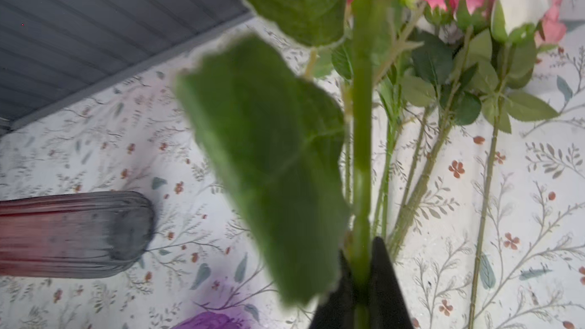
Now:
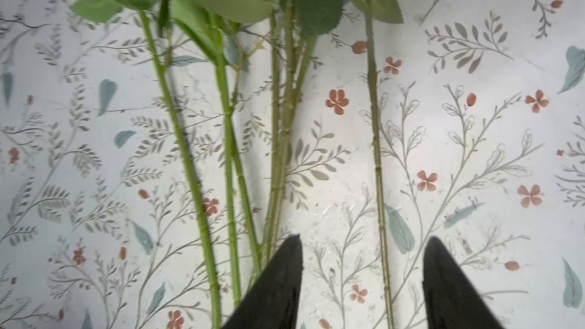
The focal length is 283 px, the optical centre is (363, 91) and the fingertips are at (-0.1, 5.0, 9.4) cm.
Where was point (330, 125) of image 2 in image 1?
[448, 183]
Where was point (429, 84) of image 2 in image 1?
[523, 177]
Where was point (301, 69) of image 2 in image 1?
[439, 142]
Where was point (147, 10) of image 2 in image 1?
[349, 80]
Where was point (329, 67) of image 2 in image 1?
[455, 146]
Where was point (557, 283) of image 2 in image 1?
out of view
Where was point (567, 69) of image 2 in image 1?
out of view
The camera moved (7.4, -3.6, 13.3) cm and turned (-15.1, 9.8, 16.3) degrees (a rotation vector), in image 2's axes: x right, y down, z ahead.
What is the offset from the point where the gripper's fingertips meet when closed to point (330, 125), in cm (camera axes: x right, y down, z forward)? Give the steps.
Same point in image 1: (448, 183)
Lens distortion: small
Corrected for the turn = (448, 183) rotated by (15.1, -9.8, -16.3) degrees = (406, 86)
Parallax in x = 406 - 330 = 76 px
Pixels from centre = 406 - 363 = 43 px
Depth = (focal length * move right - pixels from centre * move ahead) / parallax = (283 * 7.4 - 43 * 13.3) / 76 = (2094.2 - 571.9) / 76 = 1522.3 / 76 = 20.0 cm
Right of the camera = (x - centre x) * depth / focal length = (330 - 363) * 20.0 / 283 = -2.3 cm
Down from the camera = (y - centre y) * depth / focal length = (125 - 91) * 20.0 / 283 = 2.4 cm
Offset = (right, down, depth) - fingertips = (-2.3, 2.4, 20.0) - (-0.1, 5.0, 9.4) = (-2.2, -2.6, 10.6) cm
Would the fingertips close on that exact spot? no
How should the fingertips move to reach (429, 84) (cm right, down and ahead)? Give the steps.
Same point in image 1: (523, 177)
Lens distortion: small
Corrected for the turn = (523, 177) rotated by (15.1, -9.8, -16.3) degrees = (467, 61)
Parallax in x = 467 - 429 = 38 px
Pixels from centre = 467 - 363 = 104 px
Depth = (focal length * move right - pixels from centre * move ahead) / parallax = (283 * 7.4 - 104 * 13.3) / 38 = (2094.2 - 1383.2) / 38 = 711 / 38 = 18.7 cm
Right of the camera = (x - centre x) * depth / focal length = (429 - 363) * 18.7 / 283 = 4.4 cm
Down from the camera = (y - centre y) * depth / focal length = (84 - 91) * 18.7 / 283 = -0.5 cm
Offset = (right, down, depth) - fingertips = (4.4, -0.5, 18.7) - (-0.1, 5.0, 9.4) = (4.5, -5.5, 9.3) cm
Would the fingertips close on that exact spot? no
